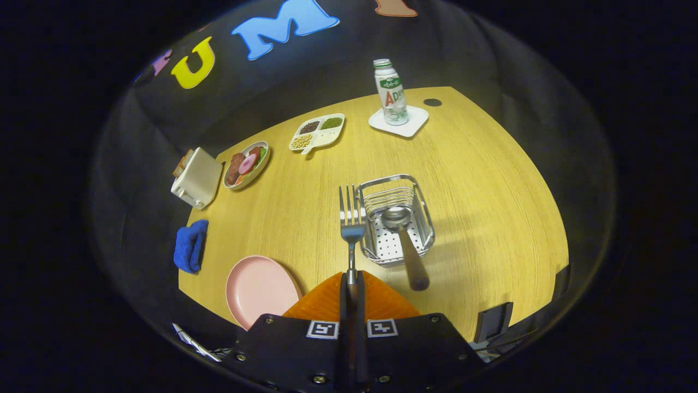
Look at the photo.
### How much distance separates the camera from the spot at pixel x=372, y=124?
40.6 centimetres

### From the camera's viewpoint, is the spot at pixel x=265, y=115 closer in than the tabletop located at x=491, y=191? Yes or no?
no

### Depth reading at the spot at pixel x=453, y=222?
22.6 centimetres

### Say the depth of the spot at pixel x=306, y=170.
39.6 centimetres

